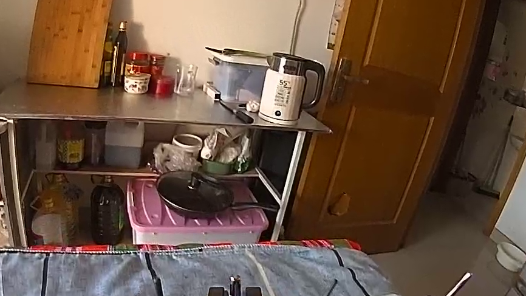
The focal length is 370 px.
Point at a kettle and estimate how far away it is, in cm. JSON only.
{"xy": [283, 87], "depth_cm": 122.9}
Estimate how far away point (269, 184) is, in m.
1.603
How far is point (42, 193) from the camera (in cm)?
141.2
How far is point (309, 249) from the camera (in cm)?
65.5
